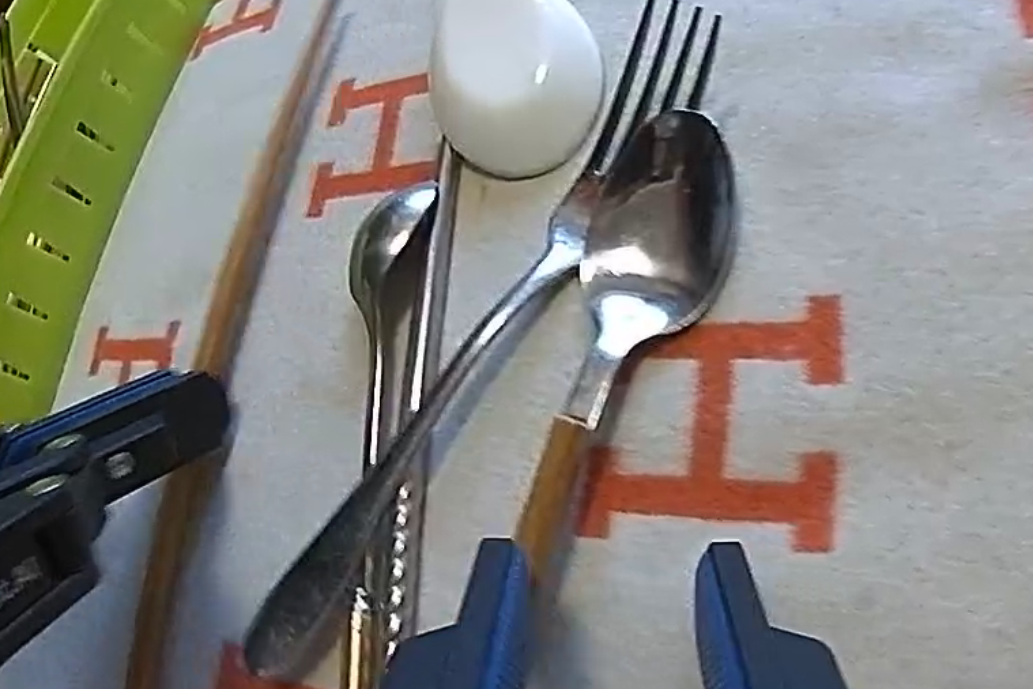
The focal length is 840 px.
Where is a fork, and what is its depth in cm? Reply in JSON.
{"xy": [301, 609], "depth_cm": 15.7}
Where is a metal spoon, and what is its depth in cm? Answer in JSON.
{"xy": [664, 228], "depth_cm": 15.2}
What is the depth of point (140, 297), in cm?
22.7
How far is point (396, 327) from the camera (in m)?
0.176
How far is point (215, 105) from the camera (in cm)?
24.6
